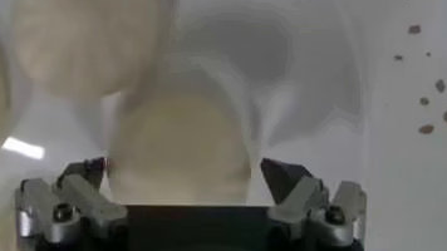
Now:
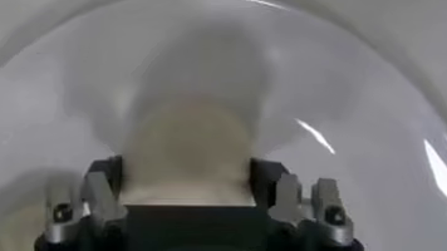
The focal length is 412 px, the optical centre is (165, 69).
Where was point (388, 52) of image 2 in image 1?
out of view
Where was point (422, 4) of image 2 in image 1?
out of view
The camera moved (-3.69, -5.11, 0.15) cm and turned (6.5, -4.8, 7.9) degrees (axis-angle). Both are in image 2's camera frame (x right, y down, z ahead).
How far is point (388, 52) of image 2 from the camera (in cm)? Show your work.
Same point in image 1: out of view, so can't triangulate
Depth by eye ≈ 25.2 cm
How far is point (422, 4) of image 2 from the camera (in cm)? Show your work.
Same point in image 1: out of view, so can't triangulate
Depth by eye ≈ 25.5 cm
